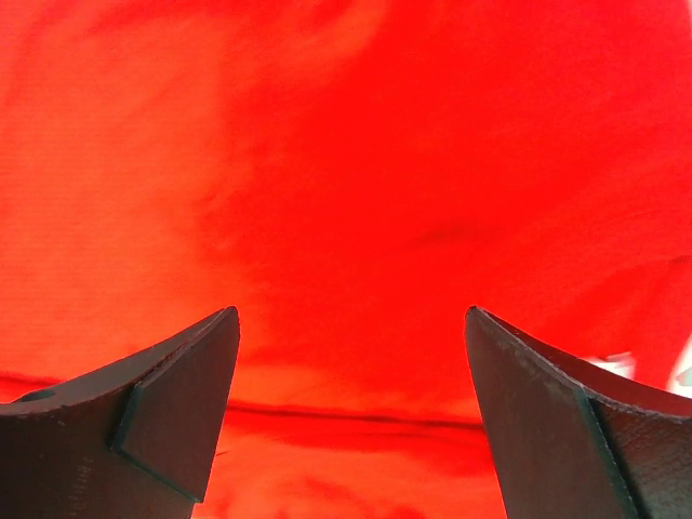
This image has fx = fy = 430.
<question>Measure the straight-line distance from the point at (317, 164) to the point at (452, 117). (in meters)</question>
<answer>approximately 0.056 meters</answer>
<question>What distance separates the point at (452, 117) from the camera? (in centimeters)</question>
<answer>approximately 16.1 centimeters</answer>
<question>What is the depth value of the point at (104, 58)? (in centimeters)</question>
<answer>approximately 16.7 centimeters</answer>
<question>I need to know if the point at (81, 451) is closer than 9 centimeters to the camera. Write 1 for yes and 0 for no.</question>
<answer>1</answer>
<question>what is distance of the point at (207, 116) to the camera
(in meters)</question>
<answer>approximately 0.172 meters</answer>
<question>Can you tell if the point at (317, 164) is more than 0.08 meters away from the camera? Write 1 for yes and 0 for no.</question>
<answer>1</answer>
